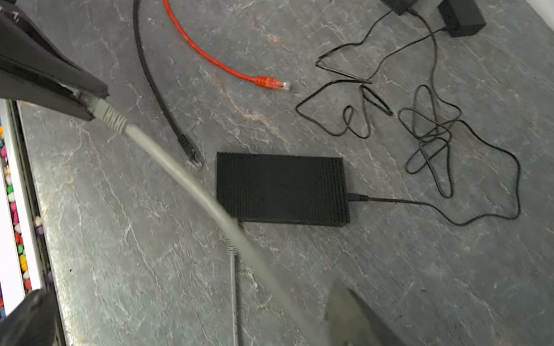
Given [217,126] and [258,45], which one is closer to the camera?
[217,126]

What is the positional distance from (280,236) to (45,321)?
0.356m

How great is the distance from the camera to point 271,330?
1.363 feet

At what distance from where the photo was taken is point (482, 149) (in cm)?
51.7

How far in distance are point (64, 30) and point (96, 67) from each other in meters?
0.074

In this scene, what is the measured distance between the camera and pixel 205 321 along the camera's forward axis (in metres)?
0.402

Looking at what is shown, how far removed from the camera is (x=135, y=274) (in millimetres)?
395

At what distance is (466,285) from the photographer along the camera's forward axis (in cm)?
47.1

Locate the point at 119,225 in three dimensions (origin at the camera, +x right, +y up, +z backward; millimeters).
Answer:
(-172, -55, -401)

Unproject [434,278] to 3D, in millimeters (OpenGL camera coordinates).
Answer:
(154, -95, -465)

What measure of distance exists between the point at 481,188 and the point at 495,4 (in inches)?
10.38

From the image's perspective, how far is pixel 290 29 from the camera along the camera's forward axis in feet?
1.666

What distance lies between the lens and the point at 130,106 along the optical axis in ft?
1.424

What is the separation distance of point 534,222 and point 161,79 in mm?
448

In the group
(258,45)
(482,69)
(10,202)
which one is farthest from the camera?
(482,69)

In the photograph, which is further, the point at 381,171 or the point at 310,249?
the point at 381,171

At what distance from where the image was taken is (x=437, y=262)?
1.545ft
